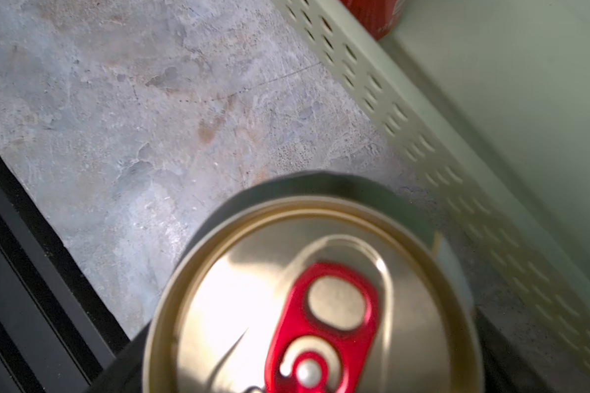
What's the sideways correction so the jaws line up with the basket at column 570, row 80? Just about 14.3 cm right.
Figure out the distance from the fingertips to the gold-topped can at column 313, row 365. Roughly 3.8 cm.
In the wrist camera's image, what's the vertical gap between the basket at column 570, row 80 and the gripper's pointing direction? Go 4.7 cm up.
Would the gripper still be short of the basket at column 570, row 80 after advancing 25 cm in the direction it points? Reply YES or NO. NO
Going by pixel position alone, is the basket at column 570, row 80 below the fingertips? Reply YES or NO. NO.
